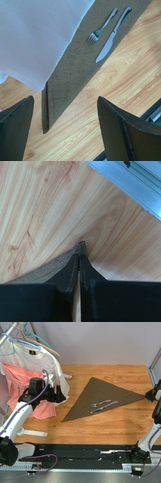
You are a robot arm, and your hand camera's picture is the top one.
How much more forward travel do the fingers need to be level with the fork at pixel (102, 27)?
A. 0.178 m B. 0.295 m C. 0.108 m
B.

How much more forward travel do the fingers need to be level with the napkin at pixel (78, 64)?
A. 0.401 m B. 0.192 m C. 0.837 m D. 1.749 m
B.

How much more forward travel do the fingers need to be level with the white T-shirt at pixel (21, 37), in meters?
0.013 m

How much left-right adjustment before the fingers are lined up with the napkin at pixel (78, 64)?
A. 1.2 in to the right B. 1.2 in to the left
A.

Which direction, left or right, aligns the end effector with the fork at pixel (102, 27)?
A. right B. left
A.

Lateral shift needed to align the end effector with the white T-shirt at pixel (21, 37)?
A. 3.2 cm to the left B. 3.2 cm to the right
A.

